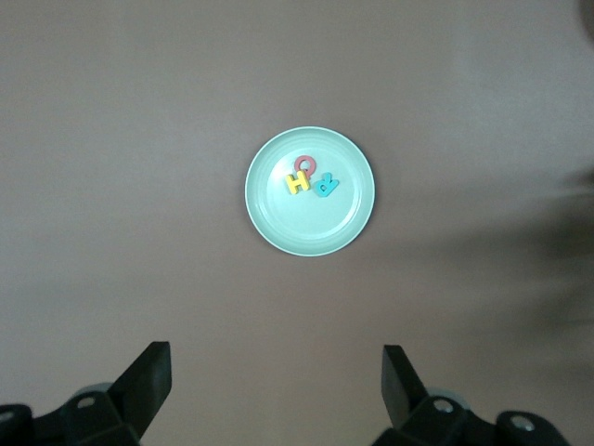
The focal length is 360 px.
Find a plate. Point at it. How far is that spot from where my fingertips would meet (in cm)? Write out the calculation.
Where the fingertips would meet: pixel (277, 363), depth: about 16.4 cm
Plate: pixel (316, 220), depth: about 57.9 cm
Ahead = object depth - fingertip depth = 57.9 - 16.4 = 41.5 cm
Right of the fingertips: about 3.8 cm
Down from the fingertips: about -7.2 cm
Straight-line distance = sqrt(ahead^2 + right^2 + down^2) = sqrt(41.5^2 + 3.8^2 + (-7.2)^2) = 42.3 cm
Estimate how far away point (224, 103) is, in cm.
56.5
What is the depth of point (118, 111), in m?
0.577
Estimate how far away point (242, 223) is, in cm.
59.3
